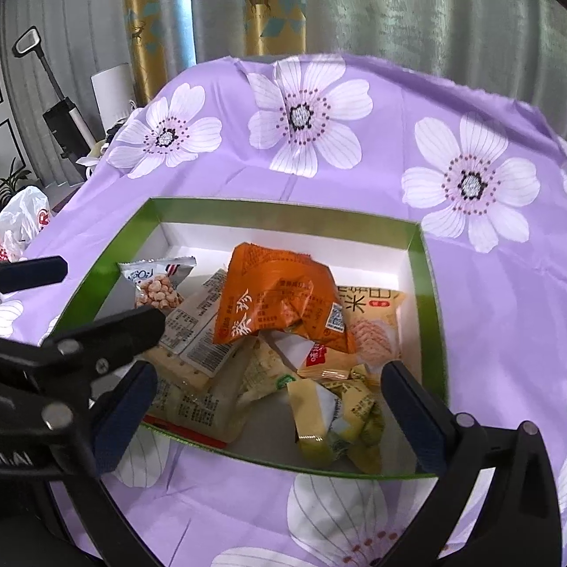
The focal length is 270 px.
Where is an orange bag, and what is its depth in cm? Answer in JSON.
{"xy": [271, 302], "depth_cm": 16.1}
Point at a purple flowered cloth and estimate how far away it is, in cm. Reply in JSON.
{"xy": [490, 307], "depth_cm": 22.3}
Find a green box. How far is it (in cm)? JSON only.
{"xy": [429, 281], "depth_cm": 17.3}
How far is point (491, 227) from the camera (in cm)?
29.9
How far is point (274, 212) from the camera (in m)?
0.240
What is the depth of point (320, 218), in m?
0.234
